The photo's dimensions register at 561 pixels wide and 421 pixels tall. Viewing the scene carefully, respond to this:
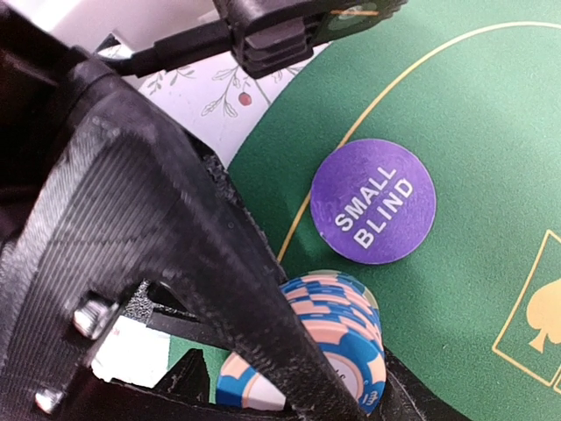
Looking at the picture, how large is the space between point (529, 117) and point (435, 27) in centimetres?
6.4

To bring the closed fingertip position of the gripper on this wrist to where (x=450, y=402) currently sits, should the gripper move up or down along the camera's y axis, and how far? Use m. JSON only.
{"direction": "down", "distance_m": 0.022}

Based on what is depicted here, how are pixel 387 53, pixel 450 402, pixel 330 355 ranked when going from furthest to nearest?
1. pixel 387 53
2. pixel 450 402
3. pixel 330 355

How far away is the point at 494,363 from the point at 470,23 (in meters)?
0.161

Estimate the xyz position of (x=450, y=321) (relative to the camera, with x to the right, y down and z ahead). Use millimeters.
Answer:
(62, 42, 94)

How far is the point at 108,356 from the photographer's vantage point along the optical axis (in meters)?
0.119

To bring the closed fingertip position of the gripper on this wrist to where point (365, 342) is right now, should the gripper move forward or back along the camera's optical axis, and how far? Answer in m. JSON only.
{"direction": "back", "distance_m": 0.032}

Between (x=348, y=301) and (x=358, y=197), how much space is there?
0.043 meters

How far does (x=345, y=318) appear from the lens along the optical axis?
0.066 metres

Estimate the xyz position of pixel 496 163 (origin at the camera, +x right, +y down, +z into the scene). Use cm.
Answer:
(8.8, -1.9, 10.1)

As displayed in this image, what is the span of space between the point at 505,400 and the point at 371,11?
151 millimetres

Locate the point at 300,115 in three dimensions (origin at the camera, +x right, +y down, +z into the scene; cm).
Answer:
(0.7, -3.9, 12.1)

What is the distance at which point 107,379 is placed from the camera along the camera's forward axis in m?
0.117

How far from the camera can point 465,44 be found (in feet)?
0.370

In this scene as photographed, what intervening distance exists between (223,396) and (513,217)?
120 millimetres

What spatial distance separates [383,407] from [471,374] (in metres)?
0.042

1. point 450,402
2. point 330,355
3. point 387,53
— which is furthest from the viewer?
point 387,53

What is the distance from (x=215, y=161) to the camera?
0.093m

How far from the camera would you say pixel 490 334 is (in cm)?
8.9

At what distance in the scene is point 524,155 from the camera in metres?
0.098

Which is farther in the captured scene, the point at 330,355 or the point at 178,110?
the point at 178,110

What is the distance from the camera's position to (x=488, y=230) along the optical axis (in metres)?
0.097

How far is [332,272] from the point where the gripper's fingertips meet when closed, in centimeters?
3.5

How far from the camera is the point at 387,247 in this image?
0.327 feet

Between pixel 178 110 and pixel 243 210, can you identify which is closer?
pixel 243 210

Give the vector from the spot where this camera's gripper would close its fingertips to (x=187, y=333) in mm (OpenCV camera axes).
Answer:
(-34, -9, 1)

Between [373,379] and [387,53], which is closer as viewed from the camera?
[373,379]
